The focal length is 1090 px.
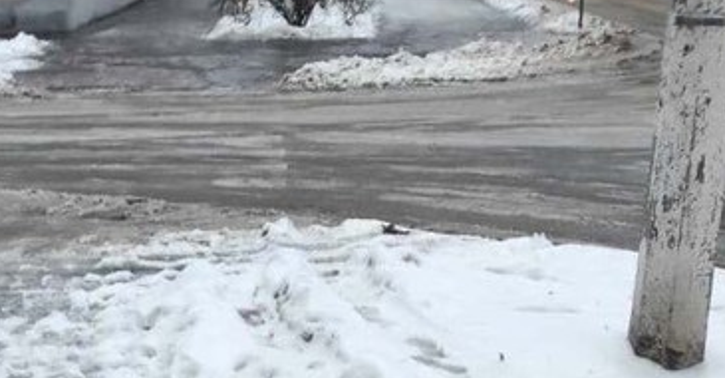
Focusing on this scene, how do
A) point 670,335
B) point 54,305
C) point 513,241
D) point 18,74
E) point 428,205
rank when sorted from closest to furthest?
point 670,335
point 54,305
point 513,241
point 428,205
point 18,74

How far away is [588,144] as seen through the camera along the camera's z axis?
10.6 meters

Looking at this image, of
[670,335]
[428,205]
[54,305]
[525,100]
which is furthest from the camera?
[525,100]

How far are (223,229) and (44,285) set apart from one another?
160 centimetres

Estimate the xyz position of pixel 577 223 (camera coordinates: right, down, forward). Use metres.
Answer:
(1.40, 0.24, 7.63)

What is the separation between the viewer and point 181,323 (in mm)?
4988

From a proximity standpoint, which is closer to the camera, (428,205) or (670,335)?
(670,335)

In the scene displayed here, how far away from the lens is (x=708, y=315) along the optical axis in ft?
15.3

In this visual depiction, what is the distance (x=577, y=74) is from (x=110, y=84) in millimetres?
6586

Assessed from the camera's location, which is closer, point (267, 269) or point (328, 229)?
point (267, 269)

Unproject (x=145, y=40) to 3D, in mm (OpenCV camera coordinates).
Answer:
(-4217, -2891, 21095)

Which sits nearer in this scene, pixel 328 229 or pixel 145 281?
pixel 145 281

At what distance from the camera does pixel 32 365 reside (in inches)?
180

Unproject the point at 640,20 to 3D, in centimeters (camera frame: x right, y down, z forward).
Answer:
(600, -367, 2572)

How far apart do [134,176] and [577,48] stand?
11456 millimetres

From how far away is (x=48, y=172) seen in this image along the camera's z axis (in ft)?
30.0

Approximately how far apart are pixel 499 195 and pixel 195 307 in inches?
148

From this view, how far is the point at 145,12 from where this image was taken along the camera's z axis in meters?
27.9

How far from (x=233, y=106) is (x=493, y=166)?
4.64 meters

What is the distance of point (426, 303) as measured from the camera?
16.9 feet

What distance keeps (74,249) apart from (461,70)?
407 inches

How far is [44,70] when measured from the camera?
660 inches

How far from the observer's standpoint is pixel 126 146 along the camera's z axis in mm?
10418
